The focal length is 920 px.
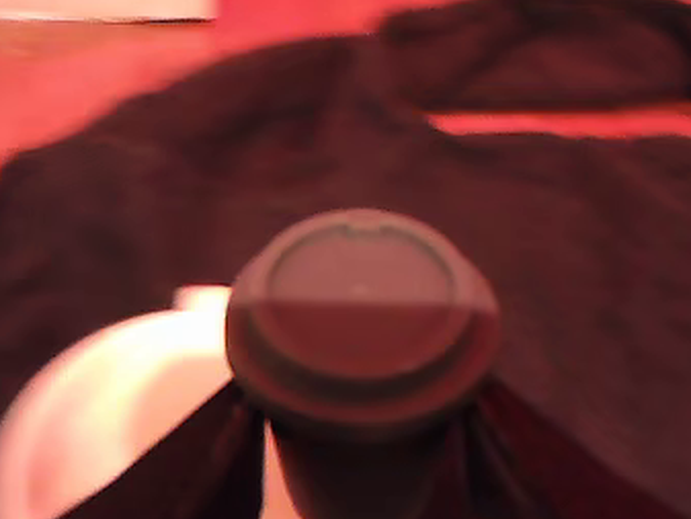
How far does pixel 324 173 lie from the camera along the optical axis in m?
0.37

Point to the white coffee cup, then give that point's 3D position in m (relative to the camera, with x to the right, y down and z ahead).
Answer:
(78,437), at (-0.060, 0.040, 0.211)

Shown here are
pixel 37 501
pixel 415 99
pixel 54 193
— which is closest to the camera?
pixel 37 501

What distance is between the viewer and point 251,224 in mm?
345

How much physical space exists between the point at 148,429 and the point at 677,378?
0.606 ft

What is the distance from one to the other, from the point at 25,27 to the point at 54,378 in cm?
29.3

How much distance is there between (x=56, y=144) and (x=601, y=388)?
0.21 m

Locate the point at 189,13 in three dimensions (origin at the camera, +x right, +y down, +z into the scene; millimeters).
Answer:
(-78, -123, 455)

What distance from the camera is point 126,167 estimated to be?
1.087ft

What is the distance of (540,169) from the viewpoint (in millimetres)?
390

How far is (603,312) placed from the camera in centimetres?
33.9

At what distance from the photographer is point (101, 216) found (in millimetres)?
324

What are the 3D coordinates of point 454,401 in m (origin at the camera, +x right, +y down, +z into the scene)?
(0.011, 0.015, 0.098)

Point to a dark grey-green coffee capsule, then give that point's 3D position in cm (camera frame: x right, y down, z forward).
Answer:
(363, 351), at (0.2, 1.0, 9.9)

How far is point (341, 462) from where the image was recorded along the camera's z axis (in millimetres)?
104

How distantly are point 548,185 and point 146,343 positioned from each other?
21.7cm

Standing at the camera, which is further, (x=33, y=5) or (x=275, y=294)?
(x=33, y=5)

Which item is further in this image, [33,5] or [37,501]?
[33,5]

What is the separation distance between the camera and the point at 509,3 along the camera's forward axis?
0.43 metres
